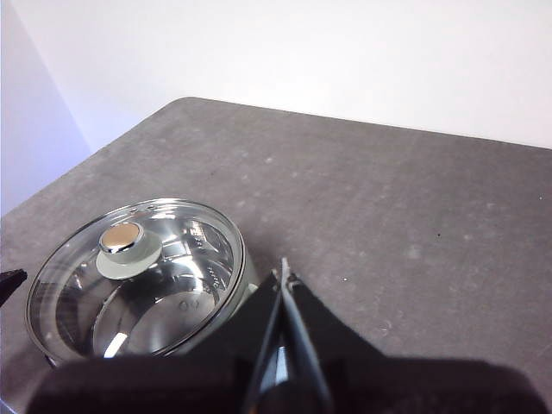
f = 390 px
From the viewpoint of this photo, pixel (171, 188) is thirty-one inches away.
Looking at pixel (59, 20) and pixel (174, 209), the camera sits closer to pixel (174, 209).
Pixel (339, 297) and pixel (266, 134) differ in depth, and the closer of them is pixel (339, 297).
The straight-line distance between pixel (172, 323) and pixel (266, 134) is twenty inches.
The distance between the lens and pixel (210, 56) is thirty-nine inches.
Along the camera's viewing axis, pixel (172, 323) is twenty-one inches out.
